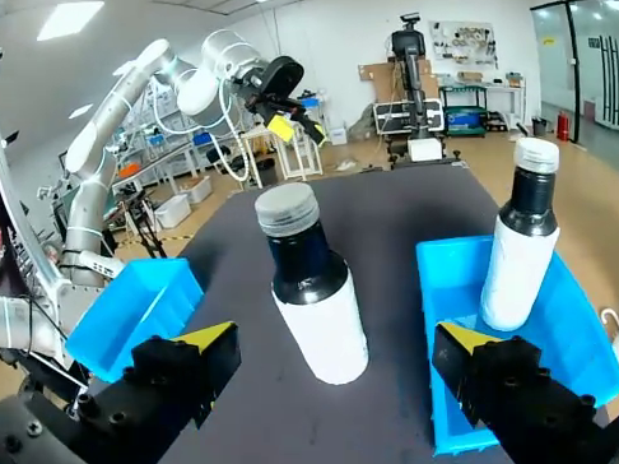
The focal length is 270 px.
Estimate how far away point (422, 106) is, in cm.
221.2
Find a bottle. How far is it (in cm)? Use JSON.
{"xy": [313, 286], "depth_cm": 18.4}
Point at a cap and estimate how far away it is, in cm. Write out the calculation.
Pixel: (288, 209)
Edges: (259, 219), (317, 200)
Size in pixels = √((317 − 259)² + (219 − 200)²) = 61 px
Physical size ≈ 3.9 cm
Depth = focal length × physical size ÷ size in pixels = 270 × 3.9 ÷ 61 = 17.3 cm
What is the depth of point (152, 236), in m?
1.23
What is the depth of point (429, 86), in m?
2.99
